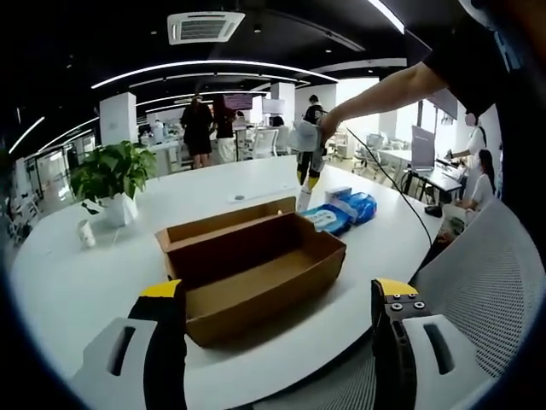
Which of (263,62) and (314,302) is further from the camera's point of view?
(263,62)

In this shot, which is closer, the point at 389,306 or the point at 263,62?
the point at 389,306

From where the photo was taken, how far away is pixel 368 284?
316mm

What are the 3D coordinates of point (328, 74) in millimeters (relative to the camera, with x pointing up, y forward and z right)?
(4341, 4797, 1636)

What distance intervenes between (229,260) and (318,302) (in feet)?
0.640

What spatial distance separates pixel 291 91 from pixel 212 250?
24.331ft

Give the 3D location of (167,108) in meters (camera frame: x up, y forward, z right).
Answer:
(3.640, 5.257, -4.303)

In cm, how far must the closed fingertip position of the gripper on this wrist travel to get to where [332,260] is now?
19.0

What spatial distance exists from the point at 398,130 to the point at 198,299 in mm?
5414

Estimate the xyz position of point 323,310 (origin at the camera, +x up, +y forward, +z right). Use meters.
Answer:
(-0.189, 0.274, 0.079)

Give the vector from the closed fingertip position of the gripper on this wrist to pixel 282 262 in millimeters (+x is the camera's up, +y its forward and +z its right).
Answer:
(-80, 261, 10)

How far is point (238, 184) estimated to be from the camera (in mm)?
816

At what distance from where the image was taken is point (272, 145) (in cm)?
286.8

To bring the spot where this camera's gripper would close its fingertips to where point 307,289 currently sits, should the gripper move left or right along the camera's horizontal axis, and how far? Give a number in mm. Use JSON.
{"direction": "right", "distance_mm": 50}

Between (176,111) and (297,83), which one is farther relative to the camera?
(297,83)

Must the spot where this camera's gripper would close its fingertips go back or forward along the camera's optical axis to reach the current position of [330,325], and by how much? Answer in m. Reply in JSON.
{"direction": "forward", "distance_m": 0.121}

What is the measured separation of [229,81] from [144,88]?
10.298 feet

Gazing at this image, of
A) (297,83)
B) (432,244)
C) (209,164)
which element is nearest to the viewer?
(432,244)

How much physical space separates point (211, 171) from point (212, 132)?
2.158 m

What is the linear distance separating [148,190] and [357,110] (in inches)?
39.04

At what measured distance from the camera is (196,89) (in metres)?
5.162

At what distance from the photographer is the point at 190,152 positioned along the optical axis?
2586mm

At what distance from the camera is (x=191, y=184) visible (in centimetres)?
84.0

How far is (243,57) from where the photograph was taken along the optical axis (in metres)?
3.570

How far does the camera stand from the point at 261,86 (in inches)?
249.98

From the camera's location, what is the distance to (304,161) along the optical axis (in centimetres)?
49.0

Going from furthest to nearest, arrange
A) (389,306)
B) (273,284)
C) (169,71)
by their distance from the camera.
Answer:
(169,71)
(273,284)
(389,306)
